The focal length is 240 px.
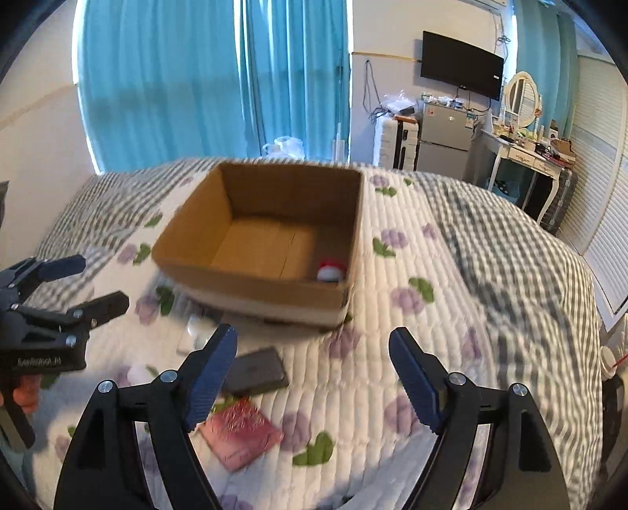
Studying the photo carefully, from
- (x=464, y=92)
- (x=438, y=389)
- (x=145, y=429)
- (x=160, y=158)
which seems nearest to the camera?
(x=438, y=389)

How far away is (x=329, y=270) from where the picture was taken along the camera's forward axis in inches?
11.50

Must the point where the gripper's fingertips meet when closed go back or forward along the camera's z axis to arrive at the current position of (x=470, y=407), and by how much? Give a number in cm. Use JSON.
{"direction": "back", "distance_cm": 7.6}

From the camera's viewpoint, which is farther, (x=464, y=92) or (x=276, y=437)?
(x=464, y=92)

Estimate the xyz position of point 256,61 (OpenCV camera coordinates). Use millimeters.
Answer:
(-490, -1739, 1504)

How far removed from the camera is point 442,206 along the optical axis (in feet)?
1.36

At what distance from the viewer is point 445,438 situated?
45 mm

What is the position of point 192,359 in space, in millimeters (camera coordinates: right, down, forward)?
(-44, 35, 76)

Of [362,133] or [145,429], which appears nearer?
[145,429]

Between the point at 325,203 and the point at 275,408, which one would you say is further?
the point at 325,203

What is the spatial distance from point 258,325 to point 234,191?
20.9cm

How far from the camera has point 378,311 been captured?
274mm

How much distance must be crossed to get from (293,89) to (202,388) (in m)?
2.22

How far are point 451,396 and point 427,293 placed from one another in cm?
24.0

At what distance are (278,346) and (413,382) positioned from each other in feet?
0.72

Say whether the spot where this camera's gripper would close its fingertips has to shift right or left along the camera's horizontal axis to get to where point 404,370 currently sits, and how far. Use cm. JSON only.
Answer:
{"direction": "right", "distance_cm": 3.6}

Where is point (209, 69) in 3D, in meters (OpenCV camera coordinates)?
(-0.712, -1.329, 1.143)

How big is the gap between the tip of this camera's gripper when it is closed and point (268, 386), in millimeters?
139

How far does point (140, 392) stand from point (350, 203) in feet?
1.08

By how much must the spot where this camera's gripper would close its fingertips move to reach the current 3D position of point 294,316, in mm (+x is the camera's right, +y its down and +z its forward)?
(-22, 19, 123)

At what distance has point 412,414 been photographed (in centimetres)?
18.5

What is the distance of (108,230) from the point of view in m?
0.33

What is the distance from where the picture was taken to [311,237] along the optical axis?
0.36 meters

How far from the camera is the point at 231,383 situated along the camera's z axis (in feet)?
0.71

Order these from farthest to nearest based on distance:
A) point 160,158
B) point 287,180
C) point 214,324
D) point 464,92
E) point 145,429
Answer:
point 464,92 > point 160,158 > point 287,180 > point 214,324 > point 145,429

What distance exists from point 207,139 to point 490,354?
70.60 inches

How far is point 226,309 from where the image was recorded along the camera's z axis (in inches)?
10.80
